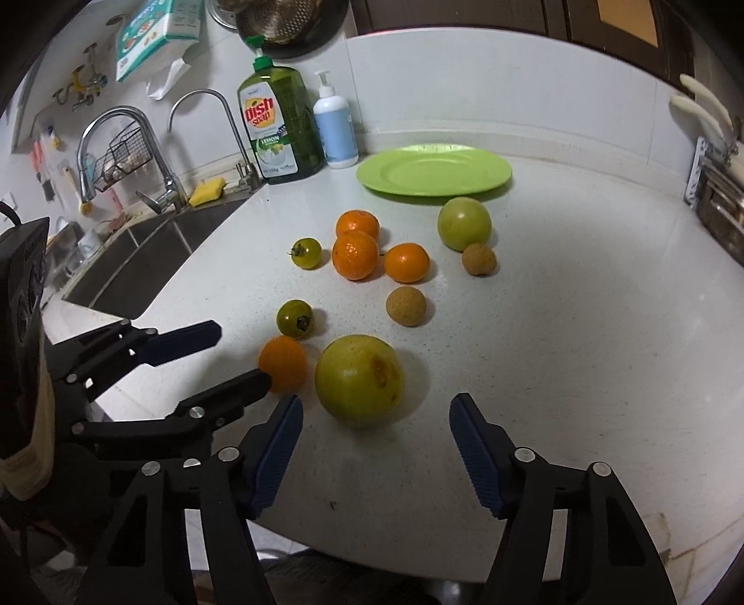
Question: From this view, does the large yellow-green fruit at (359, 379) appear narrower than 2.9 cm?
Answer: No

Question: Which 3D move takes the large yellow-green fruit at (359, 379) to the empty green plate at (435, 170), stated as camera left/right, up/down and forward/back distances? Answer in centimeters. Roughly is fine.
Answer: Right 10 cm; up 25 cm; forward 25 cm

